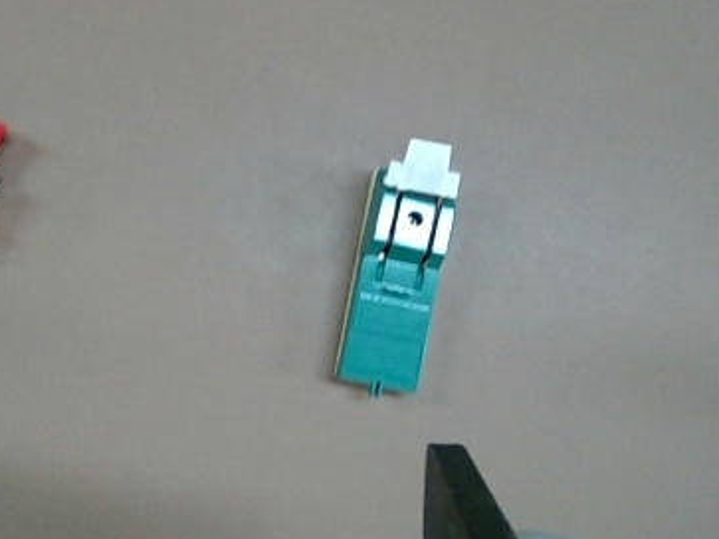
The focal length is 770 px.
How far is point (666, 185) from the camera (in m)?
0.455
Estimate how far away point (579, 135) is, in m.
0.460
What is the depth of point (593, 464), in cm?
42.9
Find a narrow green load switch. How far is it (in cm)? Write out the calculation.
Location: (405, 238)
Edge pixels: (373, 395), (424, 140)
Size in pixels = √((424 − 373)² + (395 − 140)²) = 260 px
Physical size ≈ 14.0 cm
Distance from the camera = focal length × physical size / size in pixels = 770 × 14.0 / 260 = 41.5 cm
